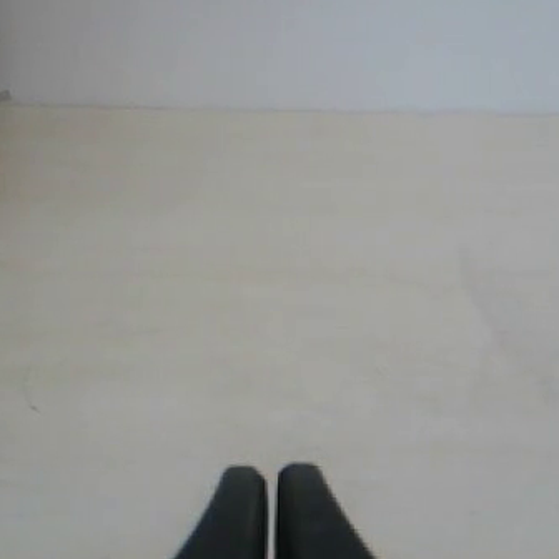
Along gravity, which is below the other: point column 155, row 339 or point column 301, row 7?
point column 155, row 339
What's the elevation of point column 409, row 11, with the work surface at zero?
0.085 meters
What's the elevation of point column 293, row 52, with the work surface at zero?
0.052 meters
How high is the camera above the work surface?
0.265 meters
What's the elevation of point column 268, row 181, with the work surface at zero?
0.000 meters
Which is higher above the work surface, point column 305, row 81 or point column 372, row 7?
point column 372, row 7
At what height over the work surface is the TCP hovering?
0.169 meters
